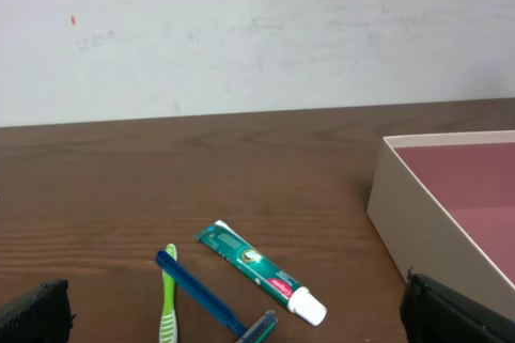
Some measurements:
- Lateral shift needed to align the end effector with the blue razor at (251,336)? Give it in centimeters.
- Just about 1.7 centimeters to the right.
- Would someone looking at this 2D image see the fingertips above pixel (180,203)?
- No.
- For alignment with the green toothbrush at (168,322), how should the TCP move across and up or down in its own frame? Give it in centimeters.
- Move the gripper 4.4 centimeters to the left and 13.9 centimeters down.
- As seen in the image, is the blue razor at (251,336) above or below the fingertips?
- The blue razor at (251,336) appears below the fingertips in the image.
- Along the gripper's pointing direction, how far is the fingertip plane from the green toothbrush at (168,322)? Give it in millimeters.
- About 109 millimeters, forward only.
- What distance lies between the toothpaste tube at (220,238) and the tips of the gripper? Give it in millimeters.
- Estimated at 236 millimeters.
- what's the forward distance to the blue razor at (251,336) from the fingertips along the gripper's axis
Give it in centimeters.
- Something like 9.9 centimeters.
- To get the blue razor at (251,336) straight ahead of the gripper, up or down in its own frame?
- To aim directly at the blue razor at (251,336), the end effector must shift, in its own frame, down.
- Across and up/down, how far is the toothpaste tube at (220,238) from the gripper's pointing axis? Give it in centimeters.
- The in-plane displacement from the gripper axis to the toothpaste tube at (220,238) amounts to 0.8 centimeters to the left and 13.0 centimeters down.
